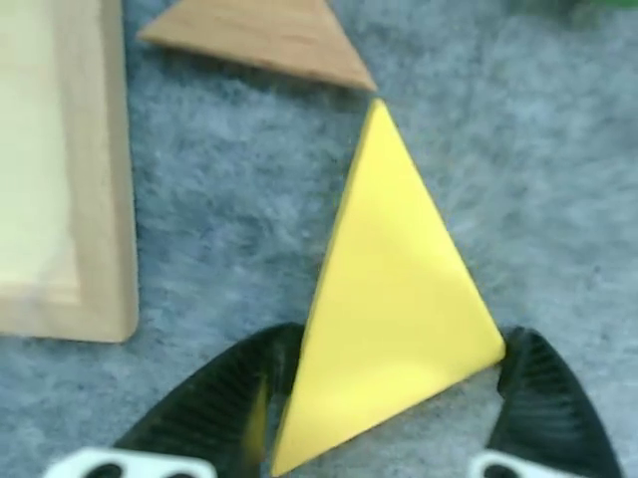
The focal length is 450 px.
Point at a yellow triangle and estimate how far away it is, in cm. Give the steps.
Position in the image: (402, 328)
Edge pixels: (318, 285), (499, 334)
Span in the image = √((499 - 318)² + (334 - 285)²) = 188 px
Actual span ≈ 4.5 cm
Distance = focal length × actual span / span in the image = 450 × 4.5 / 188 = 10.8 cm
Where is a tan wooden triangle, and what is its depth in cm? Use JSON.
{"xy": [293, 37], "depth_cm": 8.6}
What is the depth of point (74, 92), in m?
0.090
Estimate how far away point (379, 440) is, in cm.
12.7
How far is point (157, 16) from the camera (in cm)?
9.4
